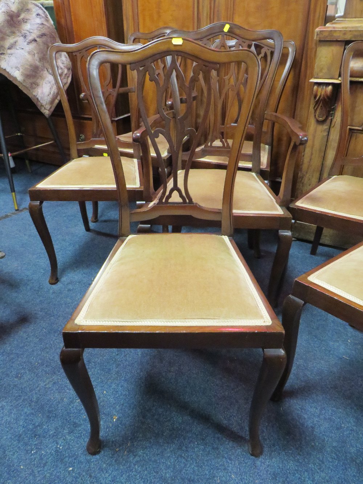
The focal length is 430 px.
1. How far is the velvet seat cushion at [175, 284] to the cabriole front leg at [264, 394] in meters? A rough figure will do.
0.31 m.
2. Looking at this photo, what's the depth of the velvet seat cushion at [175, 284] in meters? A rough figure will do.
0.97 m.
